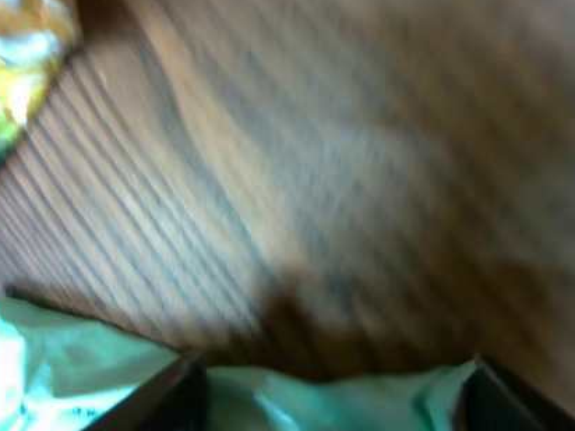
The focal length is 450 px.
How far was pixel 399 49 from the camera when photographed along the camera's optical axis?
85 millimetres

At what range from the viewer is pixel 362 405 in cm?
8.5

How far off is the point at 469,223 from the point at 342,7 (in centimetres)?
5.0

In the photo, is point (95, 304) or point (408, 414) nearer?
point (408, 414)

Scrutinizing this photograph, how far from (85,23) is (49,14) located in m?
0.021

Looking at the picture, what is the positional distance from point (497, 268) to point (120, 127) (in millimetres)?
88

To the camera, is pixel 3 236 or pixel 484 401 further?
pixel 3 236

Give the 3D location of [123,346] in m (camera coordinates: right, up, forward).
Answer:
(-0.040, -0.032, 0.117)

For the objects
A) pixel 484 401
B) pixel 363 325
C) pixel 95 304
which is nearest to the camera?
pixel 484 401

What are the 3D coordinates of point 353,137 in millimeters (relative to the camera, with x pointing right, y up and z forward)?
(14, 16, 92)

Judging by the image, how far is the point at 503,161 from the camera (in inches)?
3.29

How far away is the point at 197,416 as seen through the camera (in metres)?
0.090

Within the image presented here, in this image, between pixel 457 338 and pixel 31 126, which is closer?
pixel 457 338

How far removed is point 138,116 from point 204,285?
4.1 centimetres

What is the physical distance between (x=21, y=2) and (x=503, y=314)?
0.106 metres

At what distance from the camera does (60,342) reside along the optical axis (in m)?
0.117

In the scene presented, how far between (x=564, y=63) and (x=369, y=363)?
0.073m

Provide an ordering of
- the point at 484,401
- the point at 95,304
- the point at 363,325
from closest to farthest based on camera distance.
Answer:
the point at 484,401 < the point at 363,325 < the point at 95,304

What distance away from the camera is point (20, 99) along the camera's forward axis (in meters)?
0.107

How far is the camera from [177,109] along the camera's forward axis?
0.102 meters

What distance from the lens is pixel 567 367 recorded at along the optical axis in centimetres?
8.8

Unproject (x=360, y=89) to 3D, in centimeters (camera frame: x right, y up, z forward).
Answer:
(1.5, 2.5, 8.9)

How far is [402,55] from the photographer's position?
0.085 m
